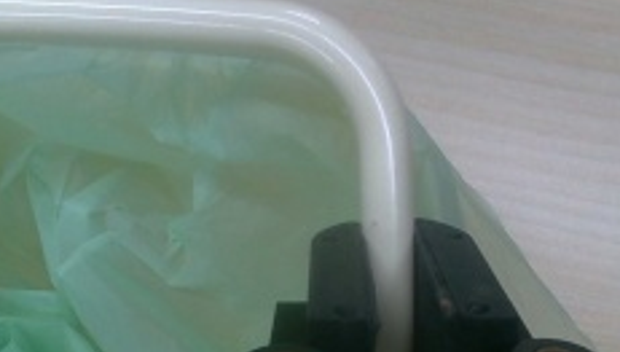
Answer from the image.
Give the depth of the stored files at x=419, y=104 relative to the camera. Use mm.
not found
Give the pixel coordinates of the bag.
x=33, y=213
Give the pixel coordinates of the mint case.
can't see any mint case
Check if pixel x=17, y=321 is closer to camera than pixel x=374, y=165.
no
